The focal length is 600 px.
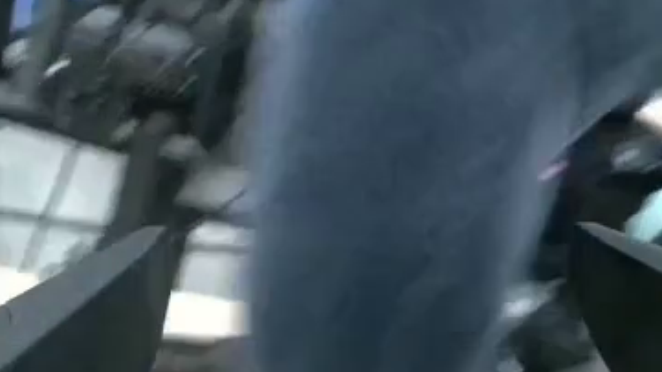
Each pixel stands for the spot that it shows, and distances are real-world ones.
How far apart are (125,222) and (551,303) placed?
60.9cm

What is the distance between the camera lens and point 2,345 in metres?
0.064

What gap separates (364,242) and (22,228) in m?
2.665

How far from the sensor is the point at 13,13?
930 millimetres

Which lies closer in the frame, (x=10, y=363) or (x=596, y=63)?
(x=10, y=363)

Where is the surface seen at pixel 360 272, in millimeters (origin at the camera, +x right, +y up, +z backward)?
(4, -12, -88)

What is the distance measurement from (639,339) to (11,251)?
2540mm

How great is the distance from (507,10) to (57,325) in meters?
0.068

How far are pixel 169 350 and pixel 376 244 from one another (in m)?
0.748

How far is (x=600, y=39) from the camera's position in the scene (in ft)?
0.270

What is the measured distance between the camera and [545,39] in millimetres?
79

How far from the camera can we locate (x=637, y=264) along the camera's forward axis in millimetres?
89

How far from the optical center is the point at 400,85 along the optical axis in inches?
3.06

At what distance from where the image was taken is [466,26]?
76mm

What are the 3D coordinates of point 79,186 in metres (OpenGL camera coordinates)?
(-1.233, 0.002, -2.863)

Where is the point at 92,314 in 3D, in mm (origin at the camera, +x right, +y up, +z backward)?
(-31, -17, -77)

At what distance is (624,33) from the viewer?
0.271 ft

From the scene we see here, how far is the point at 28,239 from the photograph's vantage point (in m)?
2.369
